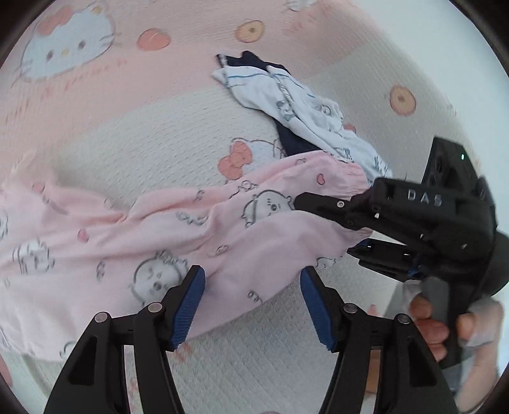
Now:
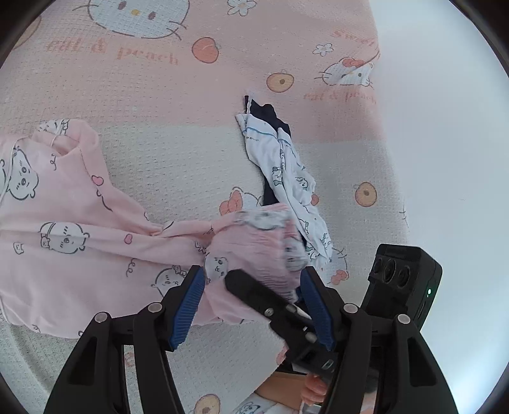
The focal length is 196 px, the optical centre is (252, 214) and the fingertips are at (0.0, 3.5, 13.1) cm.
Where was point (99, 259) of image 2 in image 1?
[69, 268]
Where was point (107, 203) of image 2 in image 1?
[60, 206]
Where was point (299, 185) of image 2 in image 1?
[320, 113]
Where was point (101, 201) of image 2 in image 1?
[51, 207]
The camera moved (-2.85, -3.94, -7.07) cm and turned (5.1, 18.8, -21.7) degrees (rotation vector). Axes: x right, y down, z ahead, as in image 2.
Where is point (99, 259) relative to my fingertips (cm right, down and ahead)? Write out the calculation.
Same point in image 1: (69, 268)
Lens distortion: too large to triangulate
Depth ≈ 11.4 cm
Right of the camera ≈ -11.8 cm
Down from the camera ≈ 3.5 cm
From the fingertips = (right, down, depth) − fingertips = (-11.8, 3.5, 11.4) − (0.0, 3.5, 13.1) = (-11.8, 0.0, -1.7) cm
Would closing now pinch that exact spot? no
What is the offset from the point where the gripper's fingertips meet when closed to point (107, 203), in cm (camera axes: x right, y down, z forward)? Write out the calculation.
Same point in image 1: (60, 206)
Lens distortion: too large to triangulate
Depth ≈ 12.4 cm
Right of the camera ≈ -11.6 cm
Down from the camera ≈ -0.9 cm
From the fingertips = (right, down, depth) − fingertips = (-11.6, -0.9, 12.4) − (0.0, 3.5, 13.1) = (-11.6, -4.4, -0.7) cm
Would closing now pinch that exact spot? no
